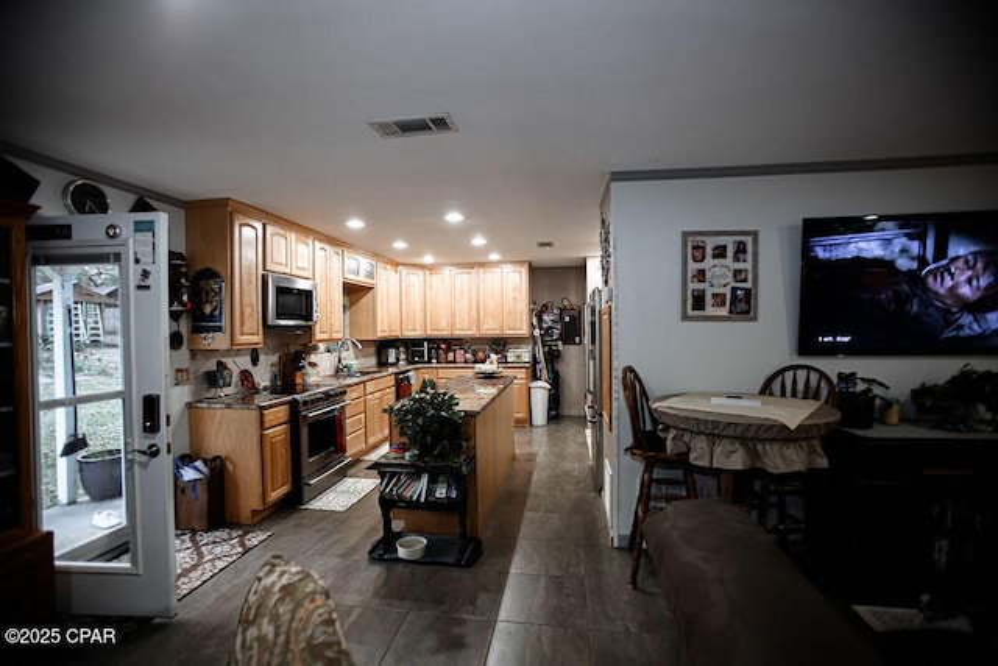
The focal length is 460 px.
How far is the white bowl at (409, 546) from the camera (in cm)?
284.6
